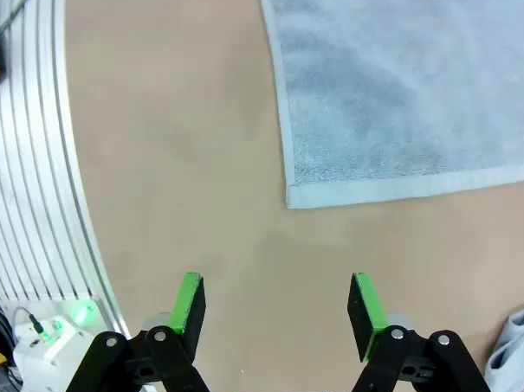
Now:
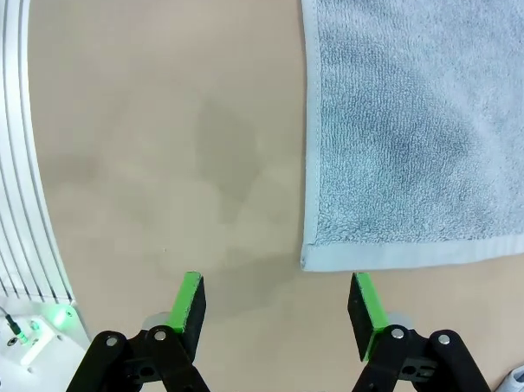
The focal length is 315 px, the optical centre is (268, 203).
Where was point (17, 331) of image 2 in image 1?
[40, 330]
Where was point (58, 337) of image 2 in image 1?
[79, 333]
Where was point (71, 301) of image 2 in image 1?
[91, 296]
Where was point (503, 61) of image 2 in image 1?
[424, 32]
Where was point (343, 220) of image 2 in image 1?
[313, 163]
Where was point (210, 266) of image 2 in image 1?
[215, 211]
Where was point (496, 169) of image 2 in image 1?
[434, 114]
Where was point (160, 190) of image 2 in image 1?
[175, 154]
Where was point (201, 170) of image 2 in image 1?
[205, 136]
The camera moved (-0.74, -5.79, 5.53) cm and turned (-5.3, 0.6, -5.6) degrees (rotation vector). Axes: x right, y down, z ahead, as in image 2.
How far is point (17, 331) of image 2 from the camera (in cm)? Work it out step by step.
In image 1: (40, 330)
Lens distortion: too large to triangulate
Depth by eye ≈ 32.3 cm
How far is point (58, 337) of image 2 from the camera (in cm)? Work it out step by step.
In image 1: (79, 333)
Lens distortion: too large to triangulate
Depth by eye ≈ 35.7 cm
